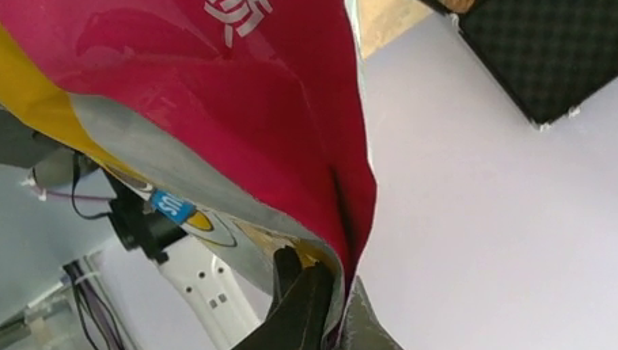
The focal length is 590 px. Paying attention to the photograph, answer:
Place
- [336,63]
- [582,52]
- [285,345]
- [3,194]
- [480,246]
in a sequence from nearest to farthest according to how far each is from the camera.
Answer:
[285,345], [336,63], [3,194], [582,52], [480,246]

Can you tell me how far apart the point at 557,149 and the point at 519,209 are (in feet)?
0.343

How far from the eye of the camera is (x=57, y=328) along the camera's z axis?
1014mm

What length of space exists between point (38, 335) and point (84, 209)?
1.378 feet

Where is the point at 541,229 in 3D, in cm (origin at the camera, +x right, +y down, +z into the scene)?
(34.1, 8.1, 82.5)

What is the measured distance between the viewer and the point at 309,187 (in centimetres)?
13.4

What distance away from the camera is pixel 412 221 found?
2.838ft

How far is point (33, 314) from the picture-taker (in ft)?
3.315

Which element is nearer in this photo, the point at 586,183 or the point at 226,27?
the point at 226,27

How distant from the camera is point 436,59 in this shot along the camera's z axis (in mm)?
875

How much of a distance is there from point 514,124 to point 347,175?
77.5cm

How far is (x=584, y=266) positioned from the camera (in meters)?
0.808

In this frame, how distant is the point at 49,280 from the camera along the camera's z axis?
3.044ft

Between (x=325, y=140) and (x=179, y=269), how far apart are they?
18.23 inches

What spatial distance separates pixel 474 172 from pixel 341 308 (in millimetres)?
780

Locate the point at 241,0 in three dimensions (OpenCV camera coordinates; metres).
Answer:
(-0.016, -0.041, 0.140)

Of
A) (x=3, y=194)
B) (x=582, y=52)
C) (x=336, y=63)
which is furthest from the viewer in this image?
(x=582, y=52)

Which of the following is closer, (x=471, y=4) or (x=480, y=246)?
(x=471, y=4)

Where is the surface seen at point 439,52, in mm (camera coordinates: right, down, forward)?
(199, -187, 874)

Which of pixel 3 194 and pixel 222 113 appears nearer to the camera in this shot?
pixel 222 113

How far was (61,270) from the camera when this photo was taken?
92.6 cm

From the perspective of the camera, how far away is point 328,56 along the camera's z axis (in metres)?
0.134

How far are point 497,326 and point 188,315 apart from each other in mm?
462
